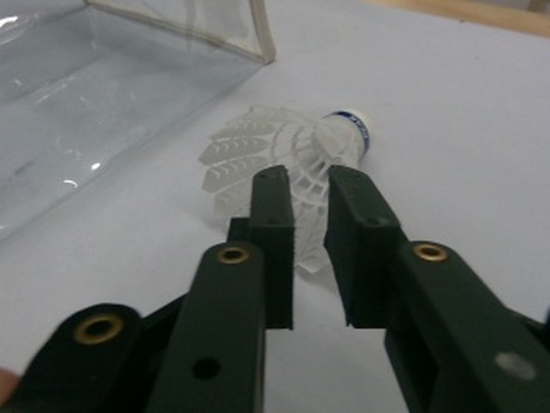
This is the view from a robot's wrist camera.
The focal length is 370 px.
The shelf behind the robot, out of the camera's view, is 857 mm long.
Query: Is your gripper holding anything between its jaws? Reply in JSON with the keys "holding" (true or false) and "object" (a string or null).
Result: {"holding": false, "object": null}
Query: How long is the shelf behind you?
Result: 857 mm
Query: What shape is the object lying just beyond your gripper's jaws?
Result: It is cone-shaped, with a flared skirt narrowing to a rounded tip.
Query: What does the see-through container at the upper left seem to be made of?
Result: Clear plastic
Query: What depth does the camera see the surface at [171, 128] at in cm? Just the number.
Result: 20.7
